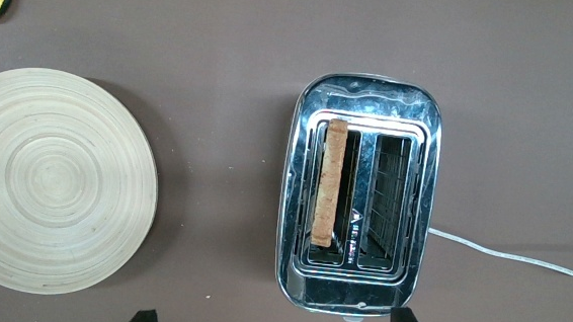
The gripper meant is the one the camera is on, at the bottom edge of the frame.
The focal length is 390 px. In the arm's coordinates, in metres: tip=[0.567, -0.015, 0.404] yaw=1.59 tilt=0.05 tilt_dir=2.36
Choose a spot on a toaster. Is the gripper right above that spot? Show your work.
Toaster: at (364, 195)
Going straight down, the gripper lands at: (280, 212)
Error right in the picture ≈ 0.085 m
Error up in the picture ≈ 0.015 m
Picture right, in the arm's axes = (cos(yaw), sin(yaw)) = (cos(1.59), sin(1.59)) = (-0.019, 1.000)
Picture up, in the arm's axes = (-sin(yaw), cos(yaw)) = (-1.000, -0.019)
Move = error right × picture right + error up × picture up = 0.085 × (-0.019, 1.000) + 0.015 × (-1.000, -0.019) = (-0.017, 0.085) m
New position = tip + move = (0.567, -0.015) + (-0.017, 0.085) = (0.550, 0.070) m
Distance to move = √((-0.017)² + 0.085²) = 0.087 m
Lined up (within 0.02 m)? 0.087 ≥ 0.02, so no
